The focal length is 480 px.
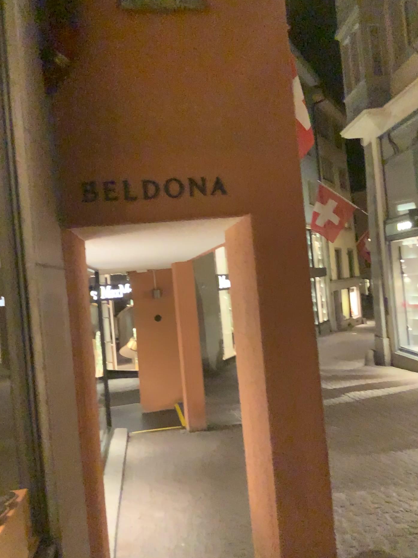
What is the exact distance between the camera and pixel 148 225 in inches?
96.1

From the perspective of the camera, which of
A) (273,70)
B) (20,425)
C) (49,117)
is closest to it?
(20,425)

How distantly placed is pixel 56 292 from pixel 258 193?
112 cm

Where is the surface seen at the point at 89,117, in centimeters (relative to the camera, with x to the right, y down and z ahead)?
(-57, -78, 230)

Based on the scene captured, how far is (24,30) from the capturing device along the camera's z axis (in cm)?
185

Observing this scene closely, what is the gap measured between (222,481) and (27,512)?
3375 mm

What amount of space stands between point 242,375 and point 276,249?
2.97 feet

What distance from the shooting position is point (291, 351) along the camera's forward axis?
2422 mm

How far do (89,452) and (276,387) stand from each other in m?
0.97

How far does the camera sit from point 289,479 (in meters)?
2.42

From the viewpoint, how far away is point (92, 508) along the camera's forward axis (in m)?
2.38

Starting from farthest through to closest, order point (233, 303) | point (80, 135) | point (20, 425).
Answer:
point (233, 303) > point (80, 135) > point (20, 425)

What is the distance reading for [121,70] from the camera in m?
2.32

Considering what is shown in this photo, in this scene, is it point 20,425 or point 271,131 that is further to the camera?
point 271,131

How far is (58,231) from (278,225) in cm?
107

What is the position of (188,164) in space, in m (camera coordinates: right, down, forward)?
(-0.10, -0.57, 2.37)

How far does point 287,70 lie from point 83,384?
1.90 metres

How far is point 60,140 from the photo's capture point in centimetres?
226

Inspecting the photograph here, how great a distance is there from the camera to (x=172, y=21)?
7.75ft

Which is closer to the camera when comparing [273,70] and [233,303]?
[273,70]

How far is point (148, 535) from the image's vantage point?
3.66 meters

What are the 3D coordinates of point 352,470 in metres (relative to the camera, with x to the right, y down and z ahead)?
(1.44, 1.92, 4.81)

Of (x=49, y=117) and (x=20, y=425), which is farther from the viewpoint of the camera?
(x=49, y=117)
